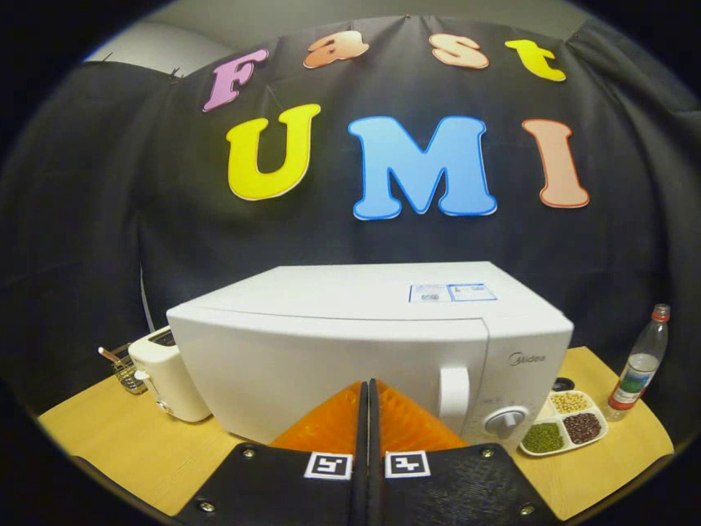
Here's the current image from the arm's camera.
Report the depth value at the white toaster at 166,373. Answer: about 0.296 meters
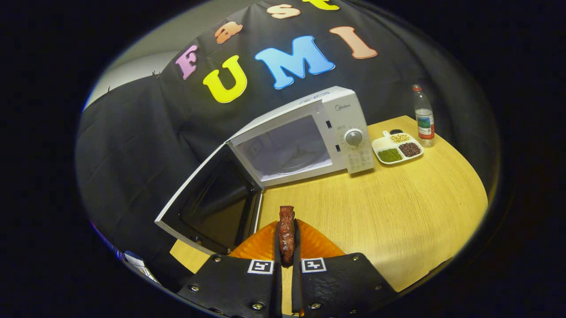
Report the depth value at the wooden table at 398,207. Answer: about 0.221 meters
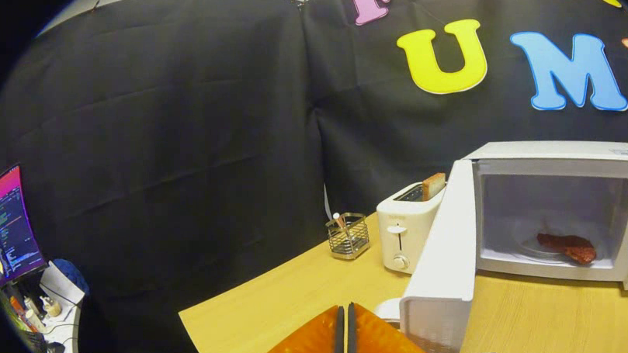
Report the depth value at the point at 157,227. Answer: about 0.746 meters
